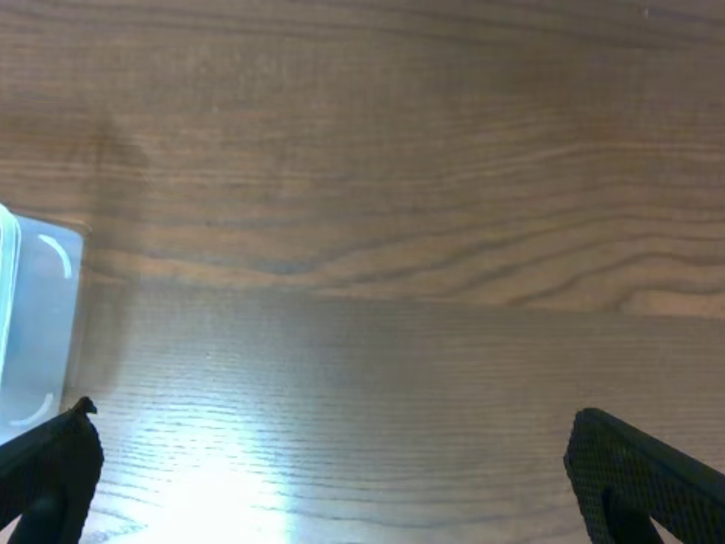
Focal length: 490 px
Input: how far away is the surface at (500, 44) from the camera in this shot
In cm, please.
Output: 36.2 centimeters
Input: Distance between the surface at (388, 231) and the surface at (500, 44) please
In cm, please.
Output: 15.9 centimeters
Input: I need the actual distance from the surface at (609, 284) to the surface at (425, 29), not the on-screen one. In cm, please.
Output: 22.7 centimeters
